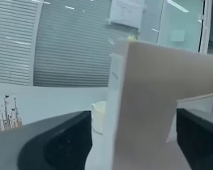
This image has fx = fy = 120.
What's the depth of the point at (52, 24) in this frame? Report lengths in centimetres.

Somewhere near 80.2 cm.

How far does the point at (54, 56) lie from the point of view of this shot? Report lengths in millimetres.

896 mm or so.

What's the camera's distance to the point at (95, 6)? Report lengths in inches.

Maybe 32.7 in.

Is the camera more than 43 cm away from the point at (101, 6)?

yep

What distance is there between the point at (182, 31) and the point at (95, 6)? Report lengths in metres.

roughly 1.334 m

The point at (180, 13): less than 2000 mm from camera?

yep

